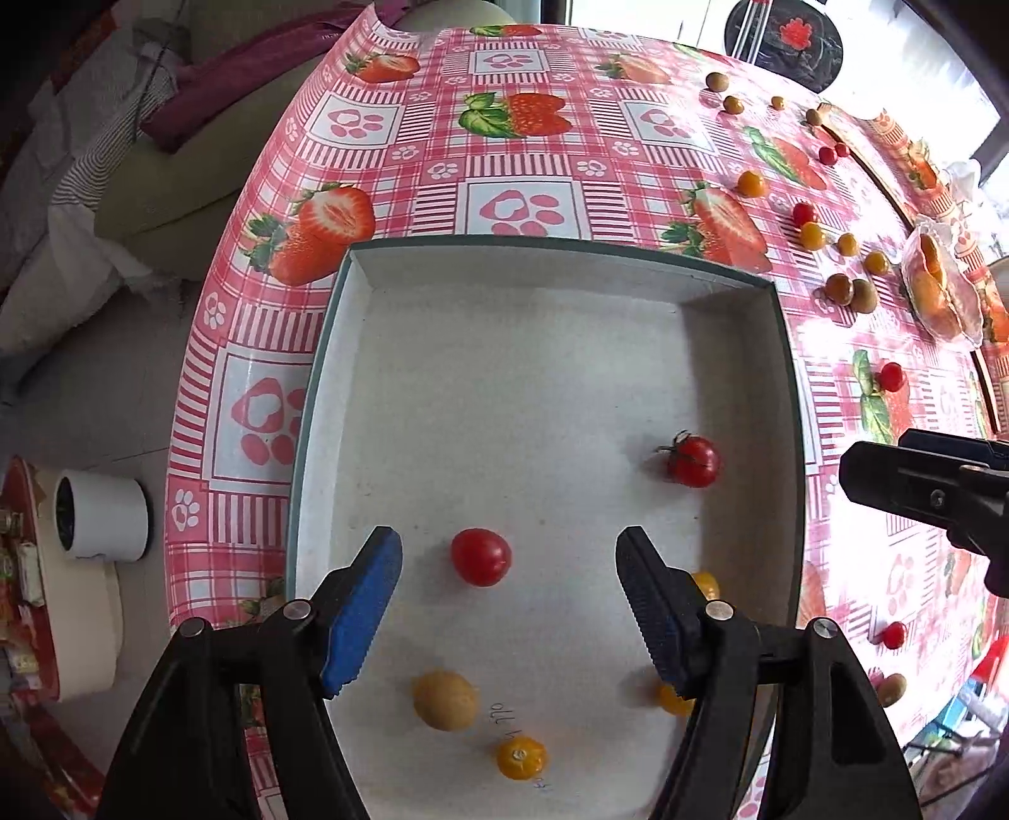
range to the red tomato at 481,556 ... 140 millimeters.
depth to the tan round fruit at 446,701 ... 125 millimeters.
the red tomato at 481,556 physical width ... 23 millimeters.
